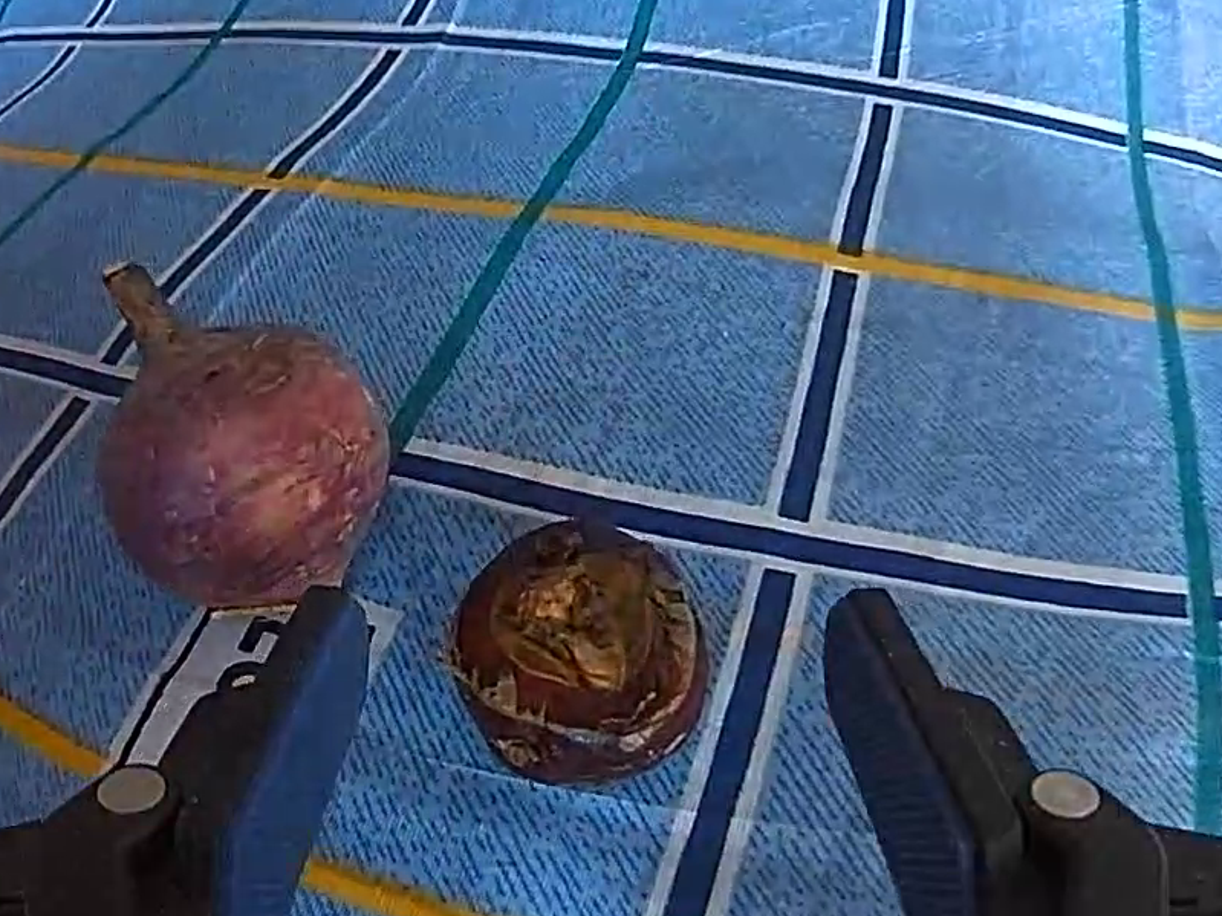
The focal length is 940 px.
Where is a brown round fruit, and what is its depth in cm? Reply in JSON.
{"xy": [575, 658], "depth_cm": 12.6}
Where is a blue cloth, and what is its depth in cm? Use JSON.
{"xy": [1001, 237], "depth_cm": 21.4}
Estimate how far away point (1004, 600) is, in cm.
14.6
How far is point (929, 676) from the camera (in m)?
0.088
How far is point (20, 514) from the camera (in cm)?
17.0
